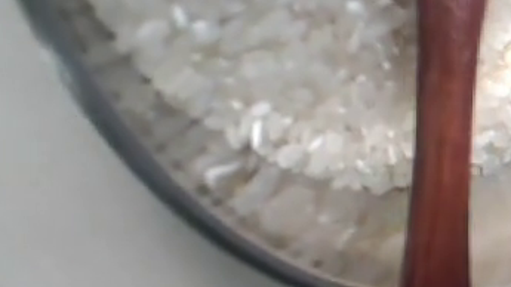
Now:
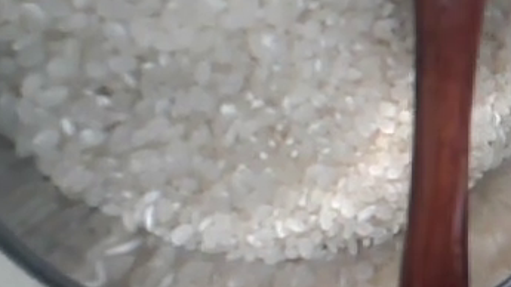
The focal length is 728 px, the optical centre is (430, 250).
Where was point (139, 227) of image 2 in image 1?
[245, 144]
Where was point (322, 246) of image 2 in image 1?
hidden
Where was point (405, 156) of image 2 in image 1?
out of view
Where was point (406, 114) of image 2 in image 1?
out of view
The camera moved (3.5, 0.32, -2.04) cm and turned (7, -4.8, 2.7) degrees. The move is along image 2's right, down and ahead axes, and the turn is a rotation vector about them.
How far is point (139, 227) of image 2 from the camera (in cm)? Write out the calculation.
Same point in image 1: (245, 144)
Lens distortion: small
Corrected for the turn = (245, 144) rotated by (-7, 4.8, -2.7) degrees = (308, 242)
Disparity in x = 308 - 139 = 169 px
Pixels from centre = 308 - 430 = -122 px
Depth = (focal length * move right - pixels from centre * move ahead) / disparity = (728 * 3.5 - (-122) * (-2.04)) / 169 = (2548 - 248.88) / 169 = 2299.12 / 169 = 13.6 cm
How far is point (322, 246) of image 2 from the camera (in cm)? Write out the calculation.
Same point in image 1: hidden, so can't triangulate
Depth ≈ 15.9 cm
